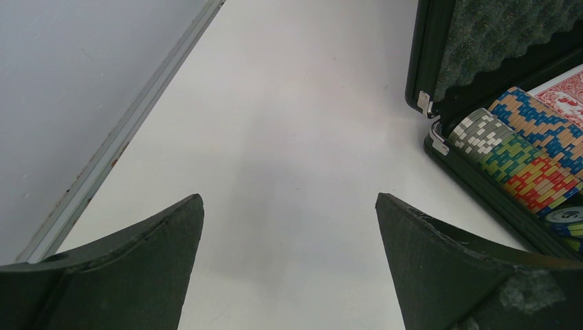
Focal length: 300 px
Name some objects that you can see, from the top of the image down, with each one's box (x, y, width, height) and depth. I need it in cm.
1. black poker chip case: [405, 0, 178, 261]; 23.1 cm
2. poker chip: [489, 87, 94, 92]; 22.4 cm

